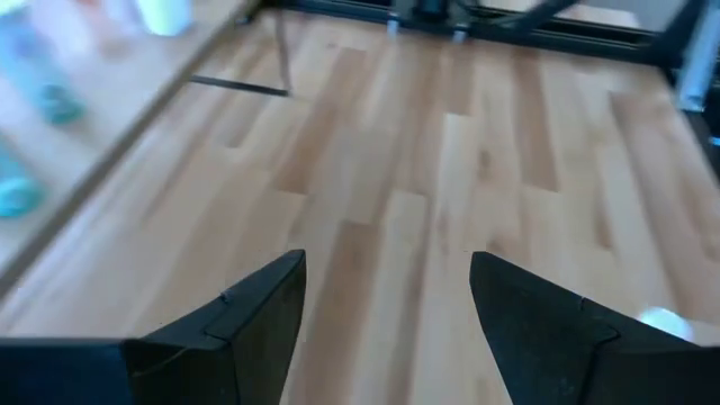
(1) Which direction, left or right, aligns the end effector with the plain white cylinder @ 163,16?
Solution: Left.
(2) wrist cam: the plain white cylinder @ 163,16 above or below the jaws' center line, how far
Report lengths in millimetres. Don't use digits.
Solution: Ninety-six millimetres up.
